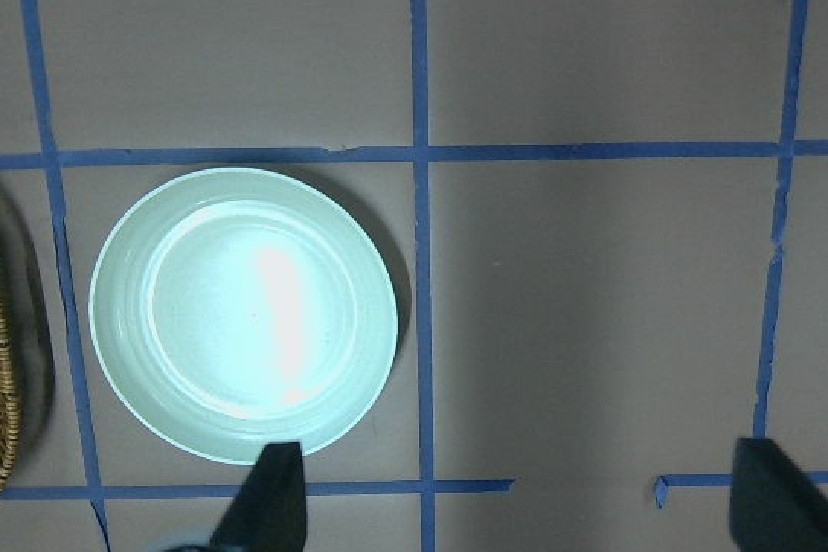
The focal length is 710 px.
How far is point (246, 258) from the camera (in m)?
0.472
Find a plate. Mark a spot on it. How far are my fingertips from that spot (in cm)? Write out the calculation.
Where the fingertips would meet: pixel (516, 459), depth ≈ 15.9 cm
Plate: pixel (244, 319), depth ≈ 48.2 cm
Forward = object depth - fingertip depth = 48.2 - 15.9 = 32.3 cm
Right of the fingertips ≈ -16.0 cm
Down from the fingertips ≈ -1.6 cm
Distance = sqrt(forward^2 + right^2 + down^2) = sqrt(32.3^2 + (-16.0)^2 + (-1.6)^2) = 36.1 cm
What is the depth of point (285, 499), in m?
0.130
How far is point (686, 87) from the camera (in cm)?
45.8
